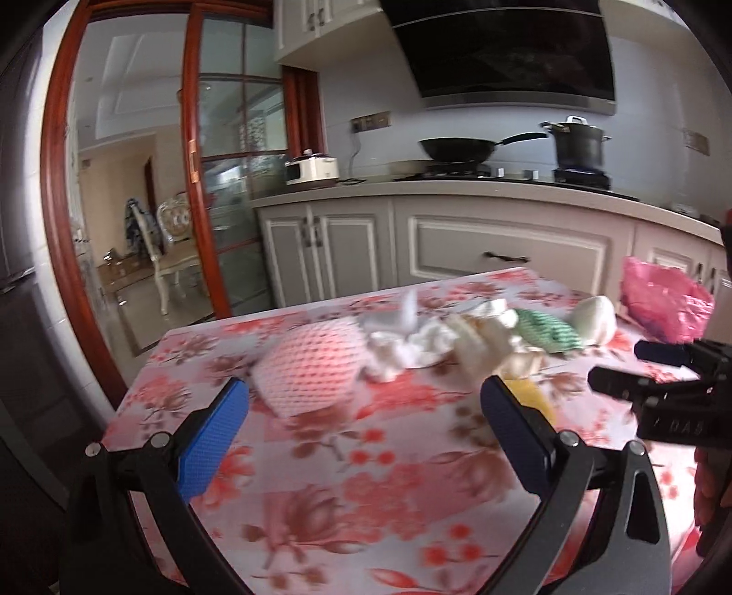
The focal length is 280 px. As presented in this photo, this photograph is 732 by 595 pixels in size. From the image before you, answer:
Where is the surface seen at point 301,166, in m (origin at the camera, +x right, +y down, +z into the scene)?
(-0.310, -0.663, 1.254)

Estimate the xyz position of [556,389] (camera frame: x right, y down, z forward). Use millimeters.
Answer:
(209, 96, 244)

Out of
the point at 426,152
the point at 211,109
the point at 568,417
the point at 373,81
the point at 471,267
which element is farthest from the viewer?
the point at 373,81

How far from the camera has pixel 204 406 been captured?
274 millimetres

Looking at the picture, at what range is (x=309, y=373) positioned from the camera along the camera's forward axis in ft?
0.798

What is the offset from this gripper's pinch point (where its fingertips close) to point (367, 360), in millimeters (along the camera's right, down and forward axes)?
(3, 27, 159)

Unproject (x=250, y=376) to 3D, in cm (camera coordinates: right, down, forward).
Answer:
(-14.3, 9.4, 32.5)

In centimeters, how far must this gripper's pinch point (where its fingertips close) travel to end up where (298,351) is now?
13.0

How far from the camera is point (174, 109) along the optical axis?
3078mm

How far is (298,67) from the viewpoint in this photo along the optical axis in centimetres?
125.2

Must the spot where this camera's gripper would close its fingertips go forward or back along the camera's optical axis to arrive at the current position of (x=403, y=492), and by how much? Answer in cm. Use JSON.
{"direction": "forward", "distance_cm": 4.6}

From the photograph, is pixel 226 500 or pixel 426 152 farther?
pixel 426 152

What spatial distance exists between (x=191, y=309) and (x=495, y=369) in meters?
2.642

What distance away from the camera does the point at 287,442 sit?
0.229 metres

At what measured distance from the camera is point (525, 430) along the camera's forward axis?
0.240ft

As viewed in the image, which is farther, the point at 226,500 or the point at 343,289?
the point at 343,289

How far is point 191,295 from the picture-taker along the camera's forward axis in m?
2.551

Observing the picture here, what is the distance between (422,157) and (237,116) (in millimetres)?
1041

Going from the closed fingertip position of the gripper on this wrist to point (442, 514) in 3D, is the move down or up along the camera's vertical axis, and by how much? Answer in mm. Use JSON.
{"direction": "down", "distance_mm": 118}

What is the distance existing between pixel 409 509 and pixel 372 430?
0.087m

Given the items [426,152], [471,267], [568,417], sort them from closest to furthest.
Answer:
[568,417] → [471,267] → [426,152]

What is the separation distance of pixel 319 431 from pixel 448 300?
322 millimetres

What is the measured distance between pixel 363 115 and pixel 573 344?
5.106 feet

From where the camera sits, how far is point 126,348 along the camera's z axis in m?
1.609

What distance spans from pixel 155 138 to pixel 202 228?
4066 mm

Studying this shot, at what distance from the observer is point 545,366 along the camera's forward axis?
0.921 ft

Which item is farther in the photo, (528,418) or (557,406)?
(557,406)
